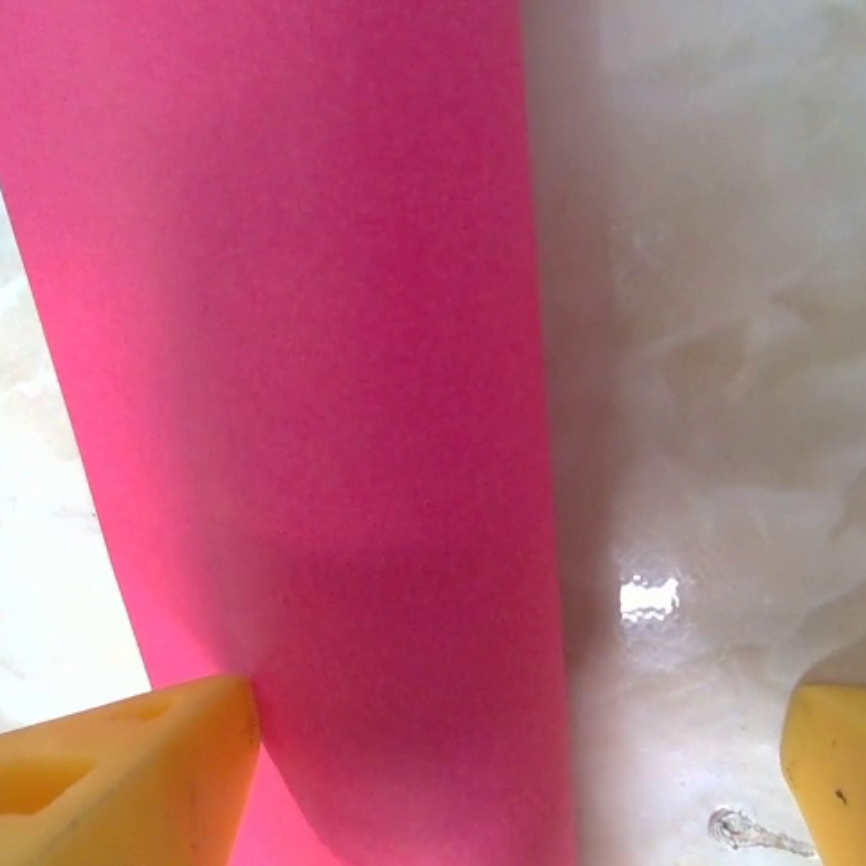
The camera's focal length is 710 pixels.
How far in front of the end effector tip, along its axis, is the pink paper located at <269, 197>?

I'd say 0.7 cm.

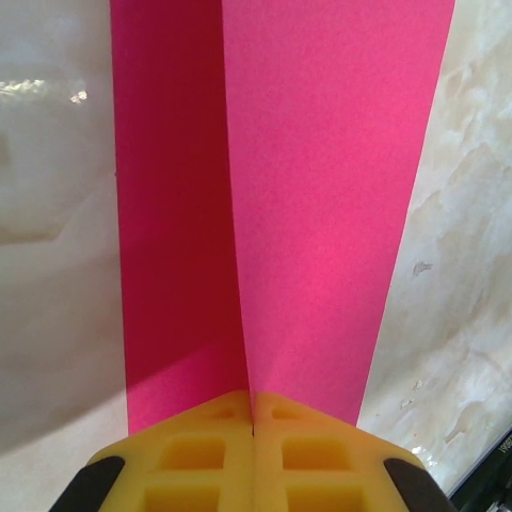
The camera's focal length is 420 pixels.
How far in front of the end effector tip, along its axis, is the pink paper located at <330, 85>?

I'd say 4.5 cm.

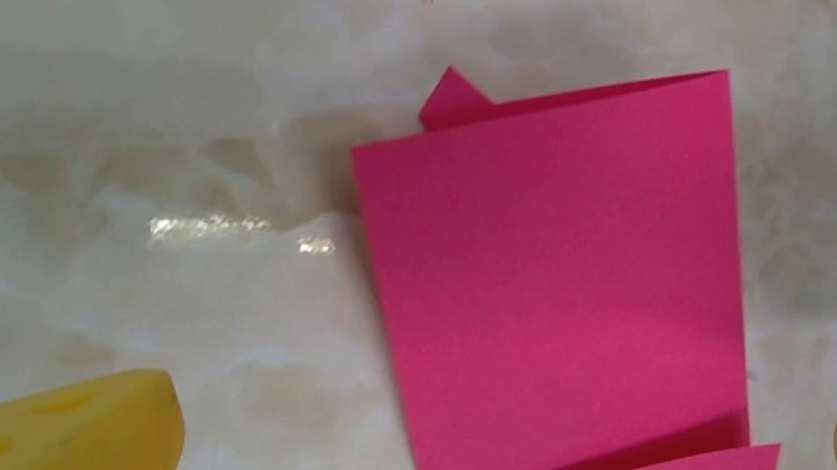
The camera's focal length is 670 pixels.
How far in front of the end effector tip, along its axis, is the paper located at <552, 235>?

I'd say 6.6 cm.

